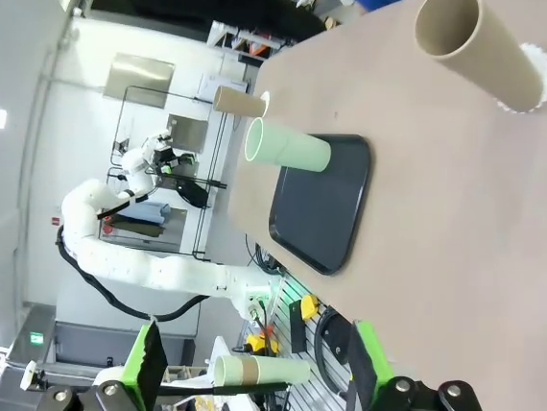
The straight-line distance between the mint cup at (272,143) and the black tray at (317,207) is 0.17 metres.
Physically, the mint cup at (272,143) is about 0.17 metres in length.
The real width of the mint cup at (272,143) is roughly 0.07 metres.
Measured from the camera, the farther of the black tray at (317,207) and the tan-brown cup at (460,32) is the black tray.
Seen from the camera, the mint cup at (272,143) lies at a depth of 0.62 metres.
